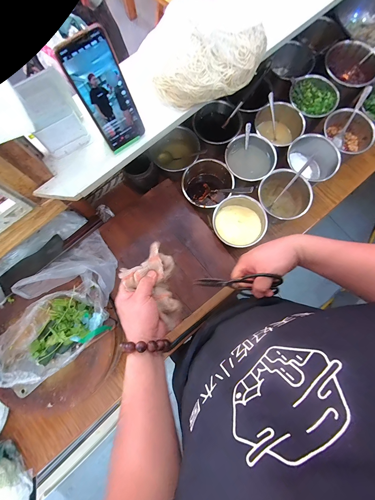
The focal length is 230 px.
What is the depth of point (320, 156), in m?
0.610
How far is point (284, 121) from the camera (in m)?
0.628
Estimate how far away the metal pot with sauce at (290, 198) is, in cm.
63.1
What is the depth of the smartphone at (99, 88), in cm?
37.7
